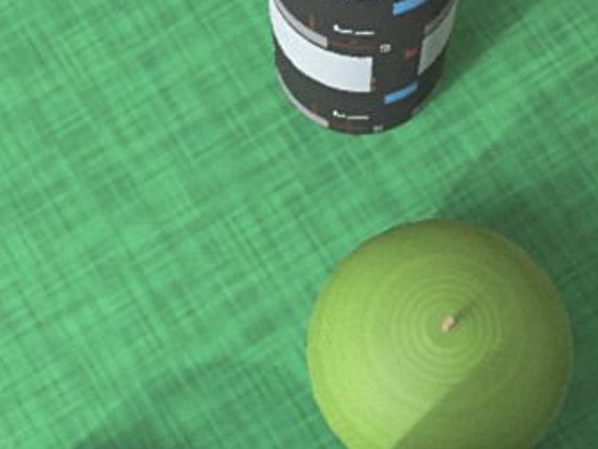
Prompt: The surface at (324, 0) — depth?
A. 47 centimeters
B. 67 centimeters
Response: A

Prompt: Between the surface at (316, 35) and the surface at (304, 286), which is nearer the lens?
A. the surface at (304, 286)
B. the surface at (316, 35)
Response: B

Prompt: Compute the depth of the surface at (455, 347) in camera coordinates.
A. 49 centimeters
B. 91 centimeters
C. 27 centimeters
Response: A

Prompt: Taking 30 centimeters as the threshold, is the surface at (385, 74) beyond it from the camera?
A. No
B. Yes
Response: B

Prompt: What's the depth of the surface at (106, 126) in this frame?
A. 59 centimeters
B. 111 centimeters
Response: A

Prompt: how far between the surface at (316, 35) and the surface at (324, 0)
A. 3 centimeters
B. 7 centimeters
C. 5 centimeters
D. 11 centimeters
Response: A

Prompt: Tell me the distance from the viewpoint to the surface at (430, 94).
A. 100 centimeters
B. 33 centimeters
C. 58 centimeters
Response: C

